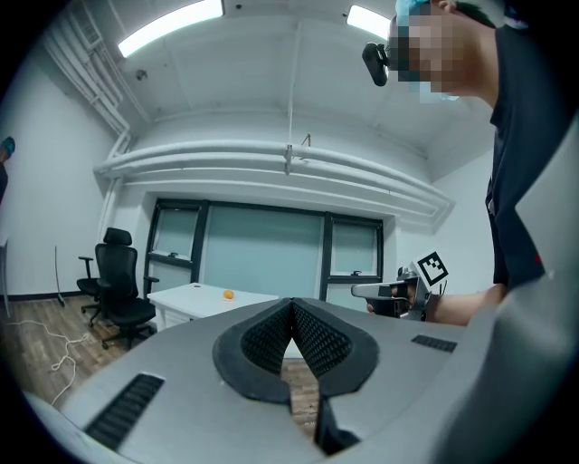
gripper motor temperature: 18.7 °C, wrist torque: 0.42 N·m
Between the point seen at (x=228, y=294) and the point at (x=183, y=158), which is further from where the shot was taken?
=> the point at (x=183, y=158)
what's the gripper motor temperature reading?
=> 18.7 °C
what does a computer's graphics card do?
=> it handles the work of drawing images and video for the screen.
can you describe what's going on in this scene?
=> a black gripper points out into a white room with pipes along the wall, frosted windows and black office chairs. on the right, a person in a dark shirt with a camera-like device on their head holds a gadget with a black and white square marker. another person is partly visible at the left edge.
Can you estimate how far the point seen at (x=228, y=294) is from the point at (x=381, y=131)? No need to be exact.
=> About 318 cm apart.
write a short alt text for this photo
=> wide-angle gripper view of a white-walled office
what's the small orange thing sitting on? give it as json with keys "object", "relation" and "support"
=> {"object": "small orange thing", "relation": "on", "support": "white table"}
